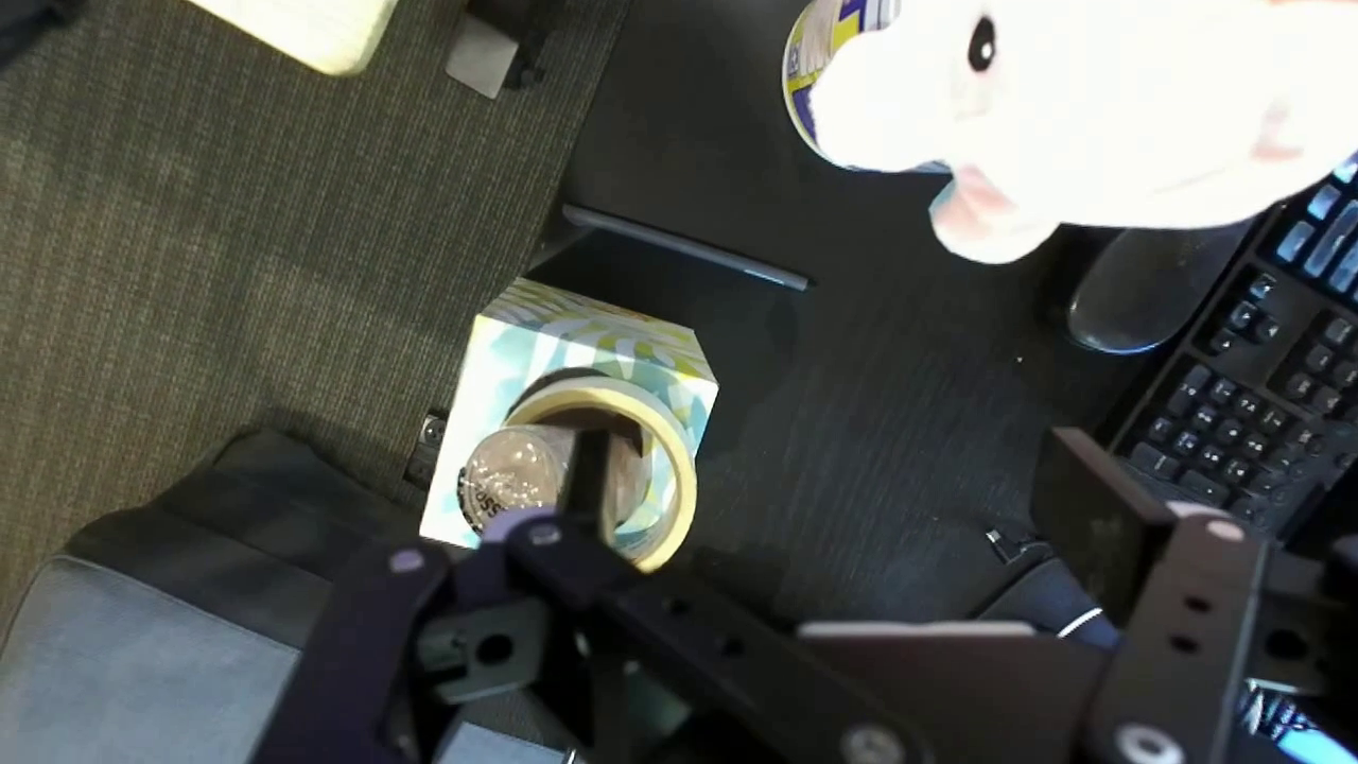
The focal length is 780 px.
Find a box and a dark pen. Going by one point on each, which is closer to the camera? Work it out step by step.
Box: at (479, 371), depth ~ 34.3 cm
Dark pen: at (691, 247), depth ~ 46.2 cm
Compare the depths: 34.3 < 46.2
Closer: box
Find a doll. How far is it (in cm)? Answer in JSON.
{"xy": [1103, 106], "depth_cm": 17.9}
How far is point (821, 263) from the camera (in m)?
0.475
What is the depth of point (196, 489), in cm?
101.1
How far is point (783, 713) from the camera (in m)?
0.073
